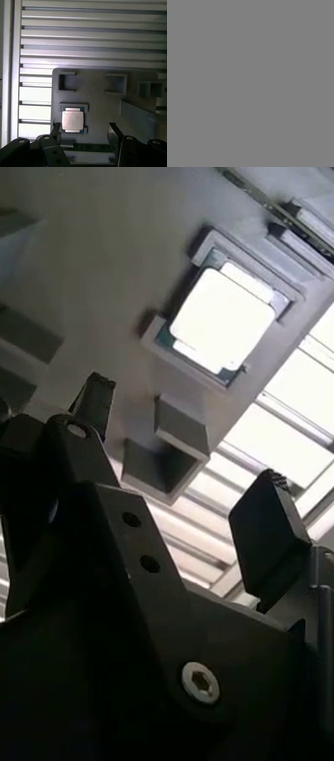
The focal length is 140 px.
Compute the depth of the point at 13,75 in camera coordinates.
Roughly 281 mm

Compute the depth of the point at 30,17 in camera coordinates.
Roughly 281 mm

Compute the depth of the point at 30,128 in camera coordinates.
Roughly 287 mm

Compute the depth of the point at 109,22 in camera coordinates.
Roughly 289 mm

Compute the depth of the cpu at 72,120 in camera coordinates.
Roughly 268 mm

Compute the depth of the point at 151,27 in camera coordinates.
Roughly 294 mm

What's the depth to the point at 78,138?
Roughly 285 mm

